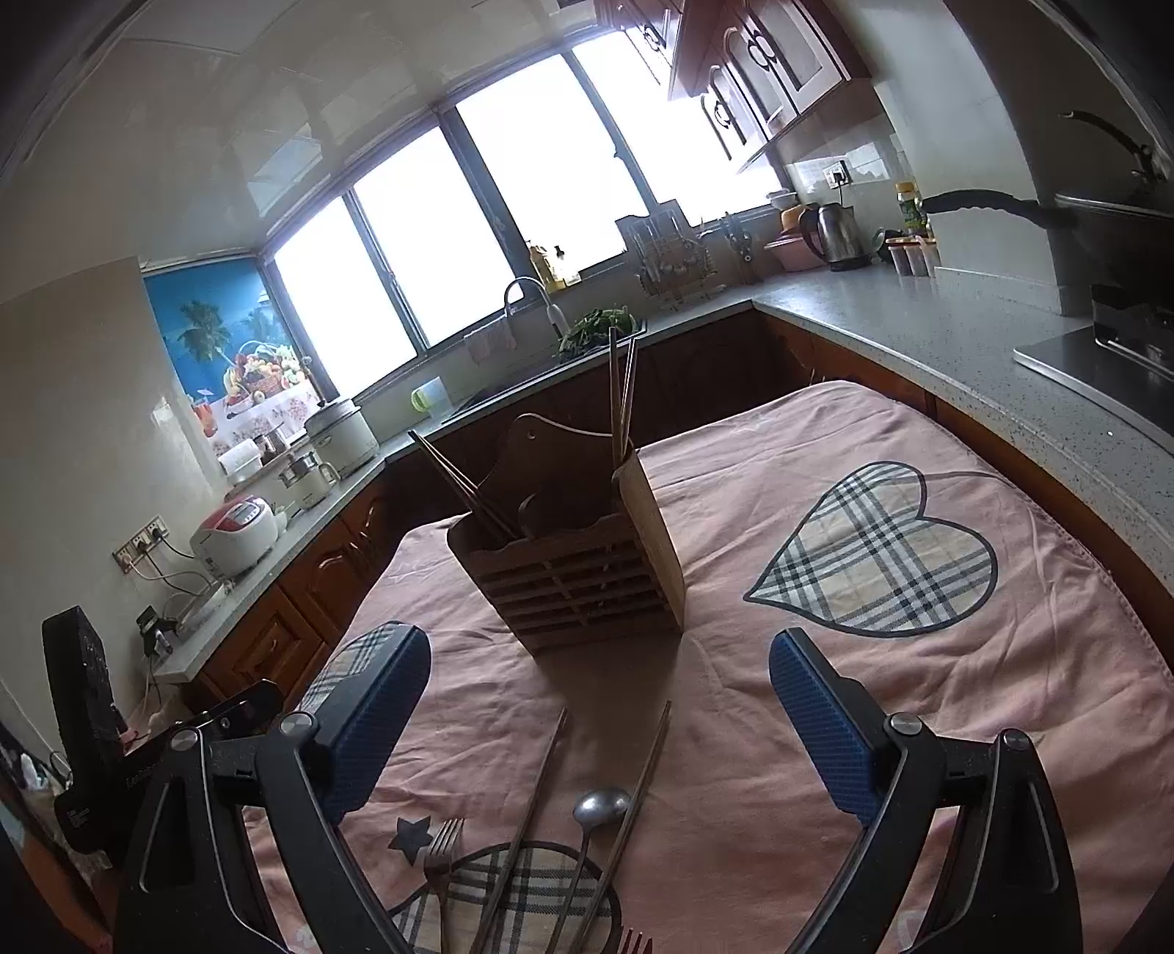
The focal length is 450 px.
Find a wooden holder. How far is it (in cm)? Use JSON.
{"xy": [593, 571], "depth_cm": 32.2}
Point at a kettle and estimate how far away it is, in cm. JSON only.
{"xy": [841, 246], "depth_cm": 108.9}
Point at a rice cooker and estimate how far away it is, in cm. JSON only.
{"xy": [340, 435], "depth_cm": 162.9}
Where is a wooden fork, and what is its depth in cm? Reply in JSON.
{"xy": [438, 862], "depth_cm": 22.0}
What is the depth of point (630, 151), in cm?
159.1
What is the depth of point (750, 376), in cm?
132.4
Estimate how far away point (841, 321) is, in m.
0.666
